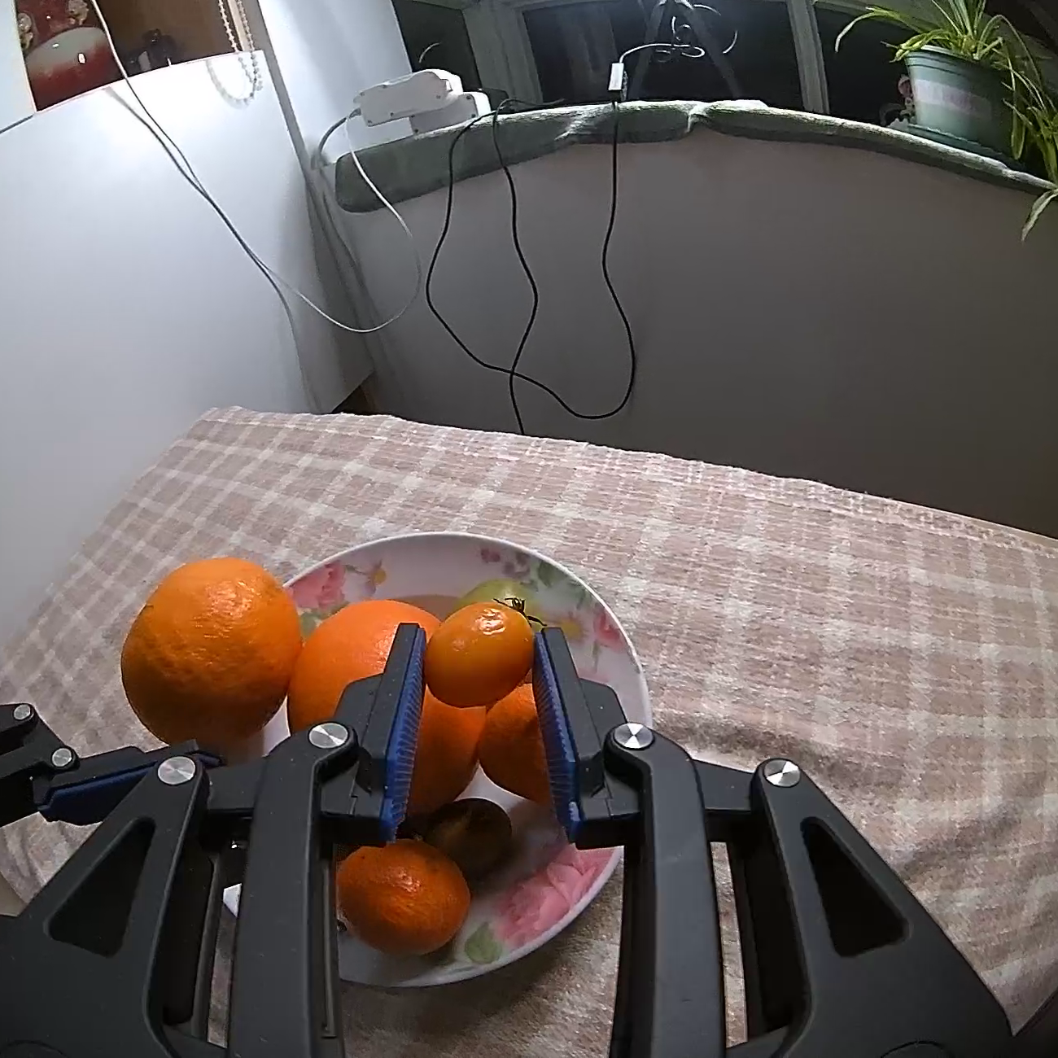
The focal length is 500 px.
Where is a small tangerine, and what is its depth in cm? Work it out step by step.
Location: (481, 652)
Edges: (472, 707), (487, 601)
Apparent span = √((487 − 472)² + (707 − 601)²) = 107 px
Actual span ≈ 2.6 cm
Distance from the camera = focal length × actual span ÷ apparent span = 500 × 2.6 ÷ 107 = 12.1 cm
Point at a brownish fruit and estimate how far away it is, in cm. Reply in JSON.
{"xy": [471, 831], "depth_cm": 12.9}
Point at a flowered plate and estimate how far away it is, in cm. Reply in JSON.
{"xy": [585, 627], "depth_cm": 17.3}
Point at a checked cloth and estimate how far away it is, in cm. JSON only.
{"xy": [837, 619], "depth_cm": 17.3}
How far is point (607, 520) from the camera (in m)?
0.247
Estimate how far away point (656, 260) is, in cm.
41.9
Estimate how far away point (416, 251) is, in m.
0.524
